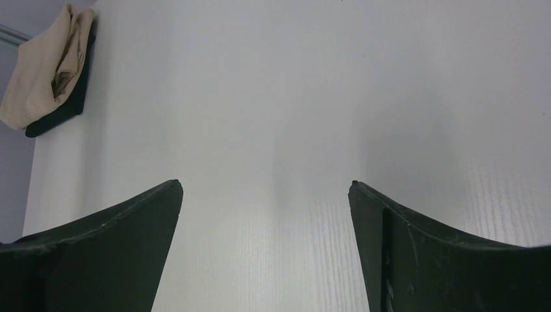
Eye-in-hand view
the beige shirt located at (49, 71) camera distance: 553 mm
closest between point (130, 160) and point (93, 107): point (130, 160)
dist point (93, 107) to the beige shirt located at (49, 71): 119 mm
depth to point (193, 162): 368 mm
